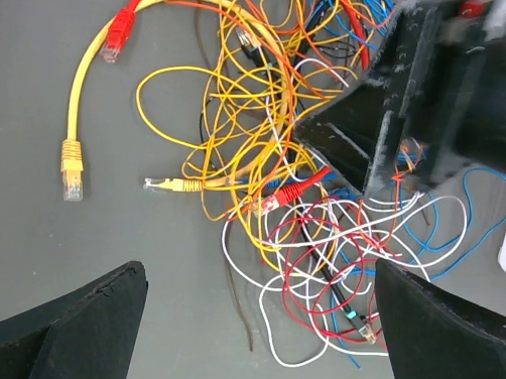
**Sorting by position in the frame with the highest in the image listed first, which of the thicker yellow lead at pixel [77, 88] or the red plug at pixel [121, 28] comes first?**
The red plug

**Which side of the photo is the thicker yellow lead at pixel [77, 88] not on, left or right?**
Right

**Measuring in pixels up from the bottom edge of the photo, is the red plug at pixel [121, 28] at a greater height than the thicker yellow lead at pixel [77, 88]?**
Yes

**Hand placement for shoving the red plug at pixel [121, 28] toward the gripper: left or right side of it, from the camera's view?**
Left

